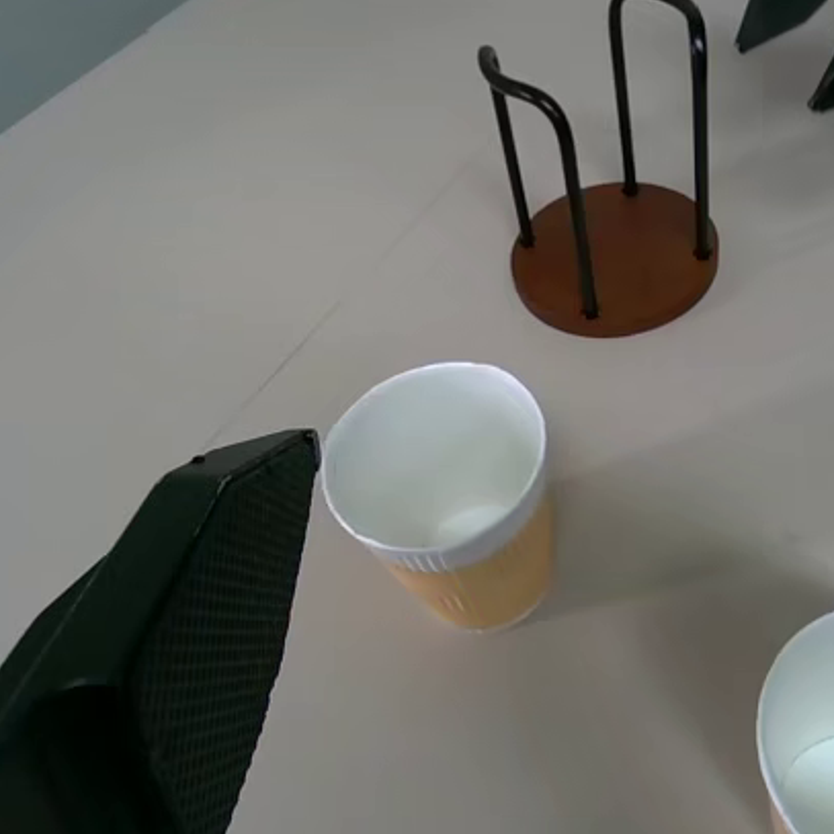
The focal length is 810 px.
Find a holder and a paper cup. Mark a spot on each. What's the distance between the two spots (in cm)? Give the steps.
Holder: pixel (652, 267), depth ≈ 40.0 cm
Paper cup: pixel (433, 468), depth ≈ 30.2 cm
Gap in the image plane ≈ 13.5 cm
Depth gap = 40.0 - 30.2 = 9.8 cm
Straight-line distance = √(gap in the image plane² + depth gap²) = √(13.5² + 9.8²) = 16.7 cm
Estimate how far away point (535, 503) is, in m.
0.258
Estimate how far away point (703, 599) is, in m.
0.302
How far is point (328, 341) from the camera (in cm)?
43.3
